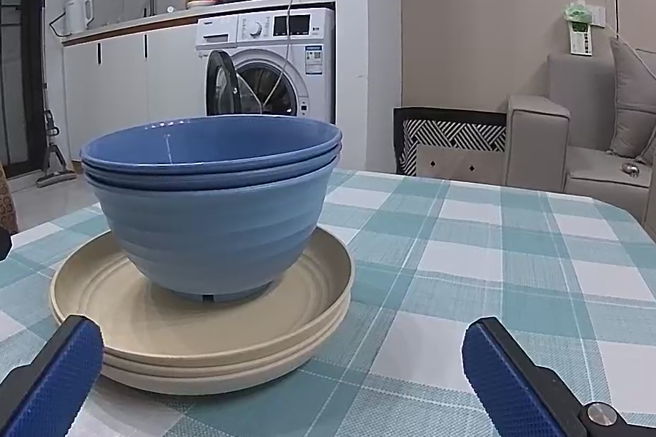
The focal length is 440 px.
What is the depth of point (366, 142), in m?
1.63
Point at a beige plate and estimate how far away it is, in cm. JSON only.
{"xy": [148, 325], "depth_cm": 25.4}
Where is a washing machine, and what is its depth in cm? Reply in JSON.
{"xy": [284, 54], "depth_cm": 162.0}
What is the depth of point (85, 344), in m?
0.10
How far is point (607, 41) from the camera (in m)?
1.43
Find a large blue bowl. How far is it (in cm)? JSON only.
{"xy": [220, 245], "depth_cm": 22.8}
